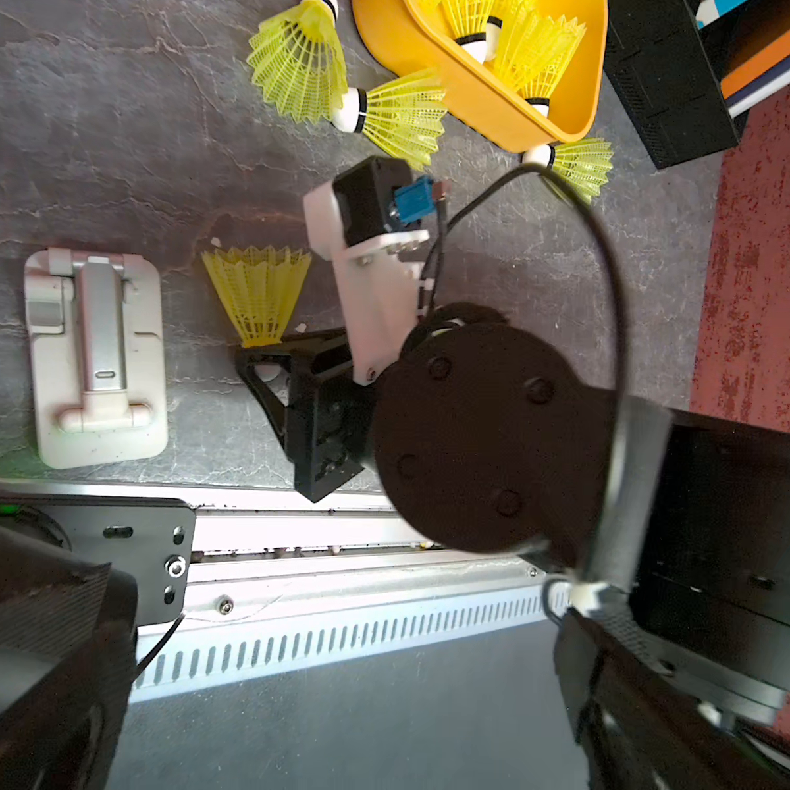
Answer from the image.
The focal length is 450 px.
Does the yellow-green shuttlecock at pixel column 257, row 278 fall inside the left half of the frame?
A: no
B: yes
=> B
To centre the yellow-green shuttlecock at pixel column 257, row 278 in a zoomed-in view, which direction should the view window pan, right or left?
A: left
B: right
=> A
